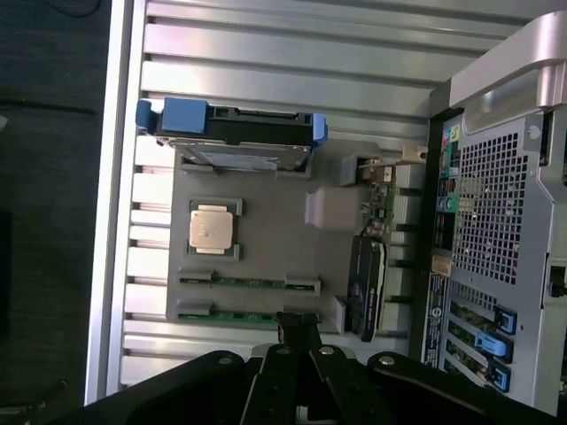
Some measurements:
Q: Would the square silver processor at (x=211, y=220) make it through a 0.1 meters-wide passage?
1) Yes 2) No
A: 1) Yes
